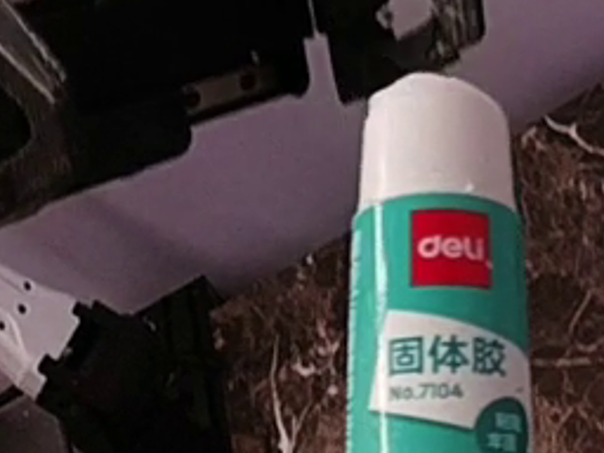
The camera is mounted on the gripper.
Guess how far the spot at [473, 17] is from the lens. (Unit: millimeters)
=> 181 millimeters
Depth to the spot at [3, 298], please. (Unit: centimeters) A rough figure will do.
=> 51 centimeters
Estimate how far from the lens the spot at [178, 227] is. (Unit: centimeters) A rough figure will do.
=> 75 centimeters
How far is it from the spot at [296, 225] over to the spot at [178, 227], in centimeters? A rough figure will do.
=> 11 centimeters
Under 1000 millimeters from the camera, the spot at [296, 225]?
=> yep
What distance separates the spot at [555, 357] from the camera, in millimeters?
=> 505 millimeters
